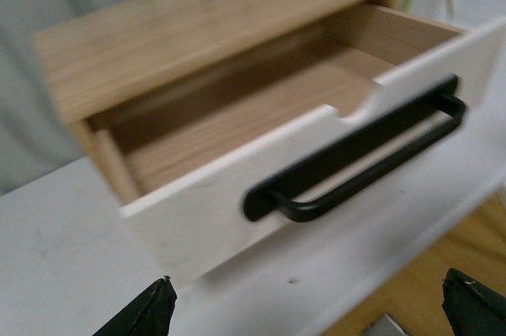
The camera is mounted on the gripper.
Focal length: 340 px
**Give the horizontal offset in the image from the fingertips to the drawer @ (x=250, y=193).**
To line the gripper up with the drawer @ (x=250, y=193), it needs to move 1.9 centimeters left.

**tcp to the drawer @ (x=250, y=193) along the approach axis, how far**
Only counting the approach direction, the drawer @ (x=250, y=193) is forward of the fingertip plane by 10.5 centimeters.

